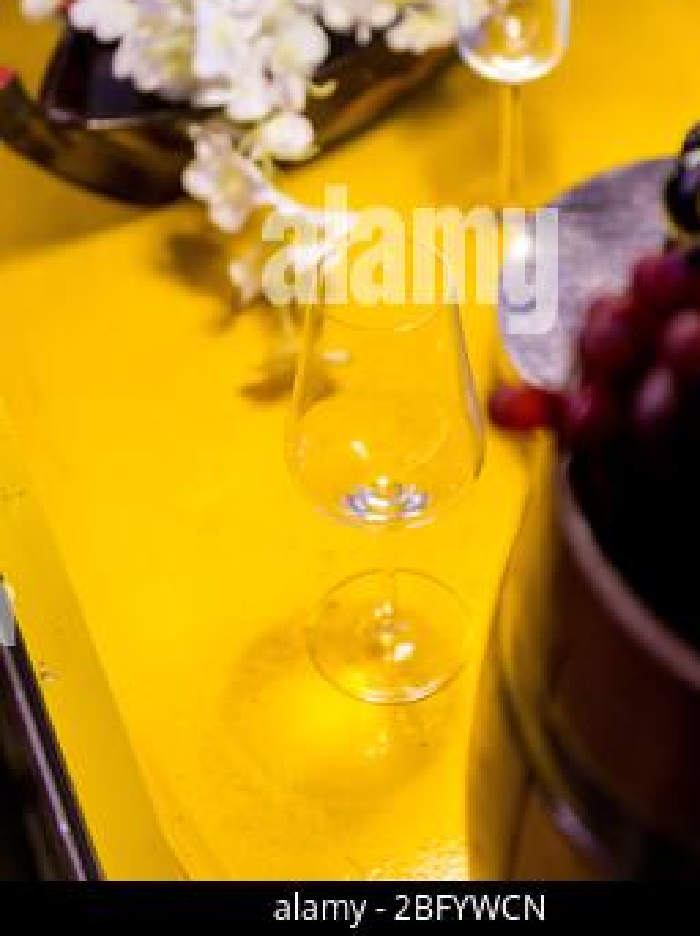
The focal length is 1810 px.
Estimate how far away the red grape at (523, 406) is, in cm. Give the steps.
Endpoints: (487, 409), (557, 409)
Physical span ≈ 2.9 cm
Span in pixels = 557 − 487 = 70 px
Distance = focal length × physical span ÷ span in pixels = 1810 × 2.9 ÷ 70 = 75.0 cm
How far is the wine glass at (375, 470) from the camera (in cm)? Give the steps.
Endpoints: (399, 240), (366, 702)
Physical span ≈ 24.2 cm
Span in pixels = √((399 − 366)² + (702 − 240)²) = 463 px
Distance = focal length × physical span ÷ span in pixels = 1810 × 24.2 ÷ 463 = 94.6 cm
